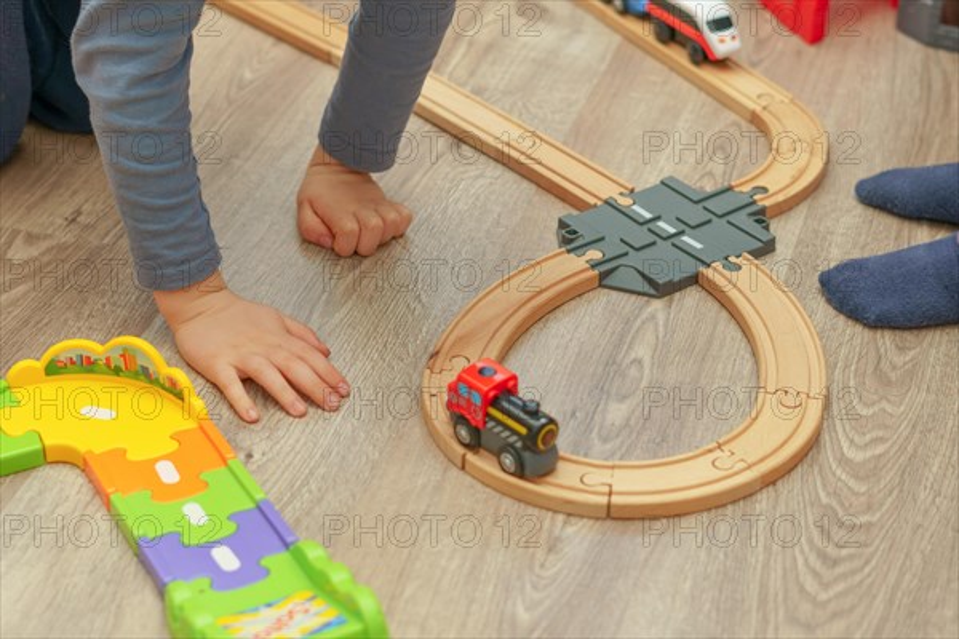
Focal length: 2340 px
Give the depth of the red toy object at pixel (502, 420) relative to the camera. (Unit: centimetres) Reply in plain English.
Seen from the camera, the red toy object at pixel (502, 420) lies at a depth of 146.0cm.
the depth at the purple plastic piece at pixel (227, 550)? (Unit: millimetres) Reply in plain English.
The range from the camera to the purple plastic piece at pixel (227, 550) is 1419mm.
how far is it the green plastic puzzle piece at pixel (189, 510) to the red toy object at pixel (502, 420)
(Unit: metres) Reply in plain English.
The distance of the green plastic puzzle piece at pixel (189, 510) from the red toy object at pixel (502, 420) is about 0.202m.
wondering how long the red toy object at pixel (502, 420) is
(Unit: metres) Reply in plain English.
The longest side of the red toy object at pixel (502, 420) is approximately 0.083m.
